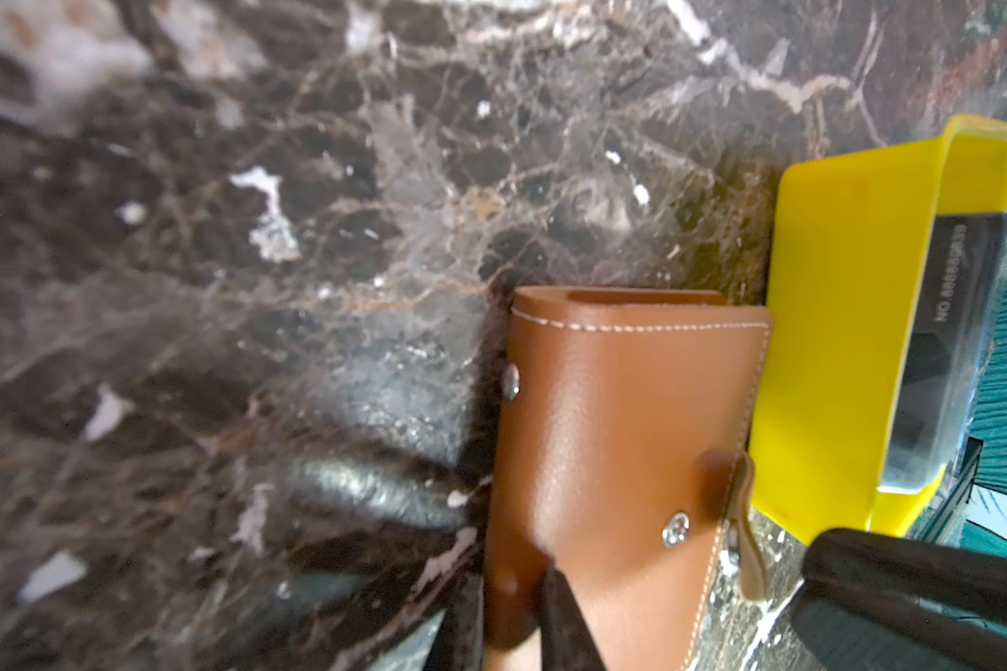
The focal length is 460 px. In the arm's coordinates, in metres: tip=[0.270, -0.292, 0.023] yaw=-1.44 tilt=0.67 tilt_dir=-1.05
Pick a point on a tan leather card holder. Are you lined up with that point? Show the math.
Tan leather card holder: pixel (624, 425)
Where the gripper would land if lowered straight down: (503, 599)
Offset right in the picture ≈ 0.024 m
Offset up in the picture ≈ 0.032 m
Picture right, in the arm's axes = (cos(yaw), sin(yaw)) = (cos(-1.44), sin(-1.44)) = (0.130, -0.991)
Picture up, in the arm's axes = (-sin(yaw), cos(yaw)) = (0.991, 0.130)
Move = offset right × picture right + offset up × picture up = 0.024 × (0.130, -0.991) + 0.032 × (0.991, 0.130) = (0.035, -0.020) m
Target = tip + move = (0.270, -0.292) + (0.035, -0.020) = (0.305, -0.312) m
Length of the move = √(0.035² + (-0.020)²) = 0.040 m
Lined up (within 0.02 m)? 0.040 ≥ 0.02, so no
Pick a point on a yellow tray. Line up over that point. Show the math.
Yellow tray: pixel (858, 204)
Where the gripper would land if lowered straight down: (503, 599)
Offset right in the picture ≈ 0.103 m
Offset up in the picture ≈ 0.073 m
Picture right, in the arm's axes = (cos(yaw), sin(yaw)) = (cos(-1.44), sin(-1.44)) = (0.130, -0.991)
Picture up, in the arm's axes = (-sin(yaw), cos(yaw)) = (0.991, 0.130)
Move = offset right × picture right + offset up × picture up = 0.103 × (0.130, -0.991) + 0.073 × (0.991, 0.130) = (0.086, -0.093) m
Target = tip + move = (0.270, -0.292) + (0.086, -0.093) = (0.356, -0.385) m
Length of the move = √(0.086² + (-0.093)²) = 0.127 m
Lined up before the move (within 0.02 m)? 0.127 ≥ 0.02, so no
